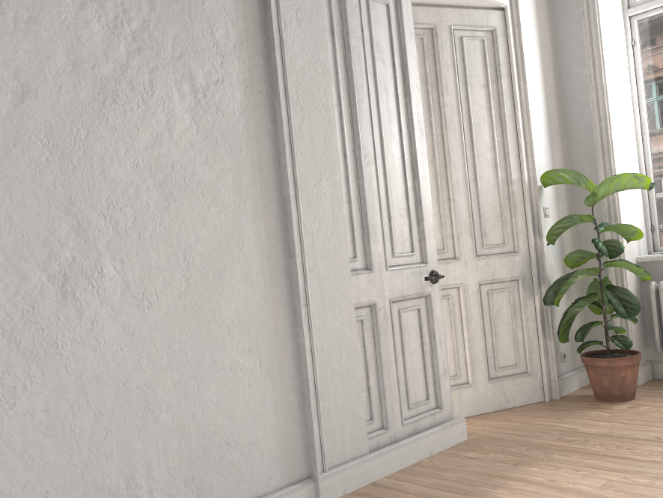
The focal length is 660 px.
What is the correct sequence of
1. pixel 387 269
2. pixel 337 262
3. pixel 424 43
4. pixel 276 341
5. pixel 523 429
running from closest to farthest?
pixel 276 341 < pixel 337 262 < pixel 387 269 < pixel 523 429 < pixel 424 43

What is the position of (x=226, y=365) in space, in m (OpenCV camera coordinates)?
(-0.45, 0.50, 2.83)

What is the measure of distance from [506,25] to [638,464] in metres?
3.06

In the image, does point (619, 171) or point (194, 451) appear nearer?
point (194, 451)

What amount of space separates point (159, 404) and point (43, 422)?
1.46 feet

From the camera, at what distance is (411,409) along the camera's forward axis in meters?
3.73

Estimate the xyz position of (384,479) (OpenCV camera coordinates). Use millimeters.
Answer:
(270, 1179, 3380)

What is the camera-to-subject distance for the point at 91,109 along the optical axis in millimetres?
2503

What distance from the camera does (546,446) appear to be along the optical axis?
3.67 m

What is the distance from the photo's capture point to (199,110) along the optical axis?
9.34 feet

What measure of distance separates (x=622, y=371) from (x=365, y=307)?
81.1 inches

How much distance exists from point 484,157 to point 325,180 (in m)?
1.75

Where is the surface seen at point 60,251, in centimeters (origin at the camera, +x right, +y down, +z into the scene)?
(-97, 1, 237)

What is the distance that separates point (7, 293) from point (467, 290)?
3.07 metres

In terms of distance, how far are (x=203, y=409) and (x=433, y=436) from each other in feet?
5.06

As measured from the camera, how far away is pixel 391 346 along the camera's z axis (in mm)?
3622

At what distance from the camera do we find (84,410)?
2379mm

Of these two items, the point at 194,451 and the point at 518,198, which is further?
the point at 518,198

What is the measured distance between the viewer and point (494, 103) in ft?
15.5

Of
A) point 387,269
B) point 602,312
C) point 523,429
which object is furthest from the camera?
point 602,312

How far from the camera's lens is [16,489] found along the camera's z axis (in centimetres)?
219

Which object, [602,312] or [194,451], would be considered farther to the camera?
[602,312]

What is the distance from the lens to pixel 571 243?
17.0ft
